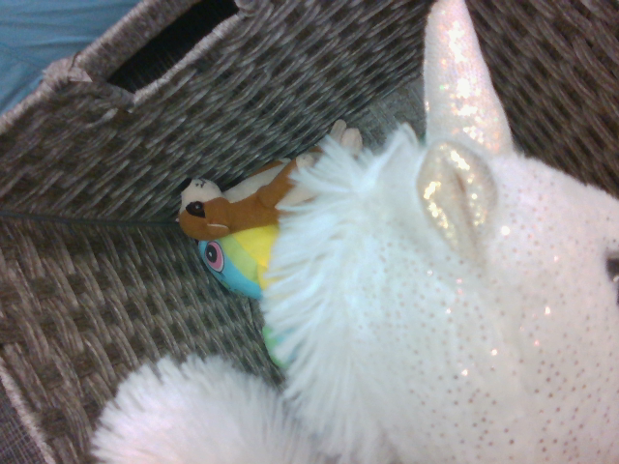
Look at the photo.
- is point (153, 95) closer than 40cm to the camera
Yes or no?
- yes
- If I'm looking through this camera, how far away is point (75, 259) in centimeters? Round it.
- ~27cm
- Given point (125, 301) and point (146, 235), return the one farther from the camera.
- point (146, 235)
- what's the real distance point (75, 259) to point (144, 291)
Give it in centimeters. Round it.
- ~4cm
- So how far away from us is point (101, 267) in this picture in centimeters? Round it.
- ~28cm
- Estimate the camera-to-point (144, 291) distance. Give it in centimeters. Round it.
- ~30cm
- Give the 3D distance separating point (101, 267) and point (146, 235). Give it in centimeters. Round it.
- ~5cm
